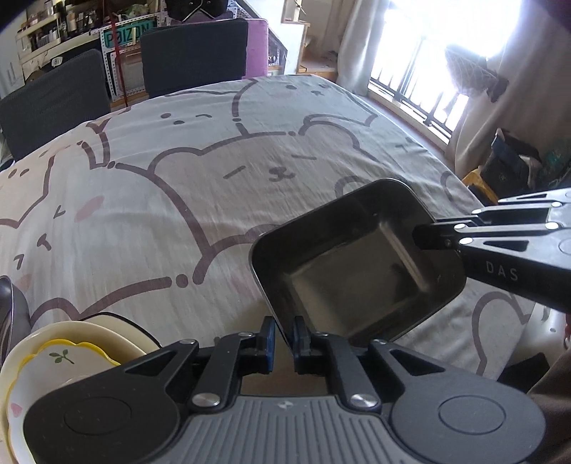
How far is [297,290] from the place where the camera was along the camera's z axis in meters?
0.212

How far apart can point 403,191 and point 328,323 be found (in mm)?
117

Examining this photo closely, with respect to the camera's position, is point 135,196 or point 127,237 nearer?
point 127,237

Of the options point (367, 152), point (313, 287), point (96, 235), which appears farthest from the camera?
point (367, 152)

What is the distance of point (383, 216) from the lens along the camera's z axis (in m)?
0.209

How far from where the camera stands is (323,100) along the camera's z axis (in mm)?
478

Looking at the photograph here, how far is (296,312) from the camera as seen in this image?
205 mm

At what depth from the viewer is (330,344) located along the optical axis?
95mm

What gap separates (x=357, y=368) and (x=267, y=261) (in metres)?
0.133

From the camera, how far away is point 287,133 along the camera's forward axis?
0.388 meters

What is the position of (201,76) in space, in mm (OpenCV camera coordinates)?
(-303, -675, 771)

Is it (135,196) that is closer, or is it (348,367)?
(348,367)

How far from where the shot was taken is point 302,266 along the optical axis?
21.5cm

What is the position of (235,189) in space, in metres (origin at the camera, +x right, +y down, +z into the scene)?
(-0.059, -0.085, 0.309)

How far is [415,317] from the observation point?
7.24 inches

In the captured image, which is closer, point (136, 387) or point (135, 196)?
point (136, 387)

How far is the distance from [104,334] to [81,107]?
849 millimetres

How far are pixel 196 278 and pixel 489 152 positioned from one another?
86.89 inches

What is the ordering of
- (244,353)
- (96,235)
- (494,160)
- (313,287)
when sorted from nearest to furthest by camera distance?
(244,353)
(313,287)
(96,235)
(494,160)

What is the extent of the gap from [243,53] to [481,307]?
3.397ft

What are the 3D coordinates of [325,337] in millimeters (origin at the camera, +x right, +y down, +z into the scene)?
(16, 31, 103)

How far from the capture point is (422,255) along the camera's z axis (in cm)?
18.7

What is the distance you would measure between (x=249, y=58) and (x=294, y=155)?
168.9 centimetres
